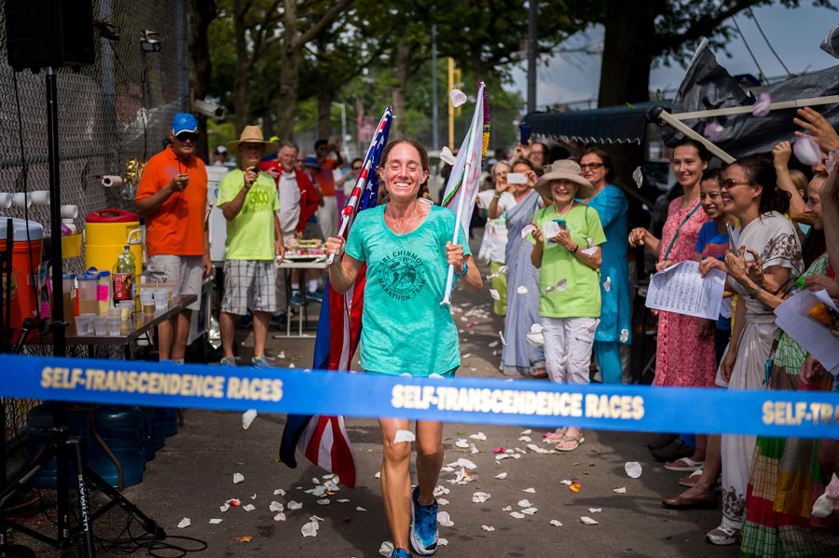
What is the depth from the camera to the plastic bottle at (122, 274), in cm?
581.2
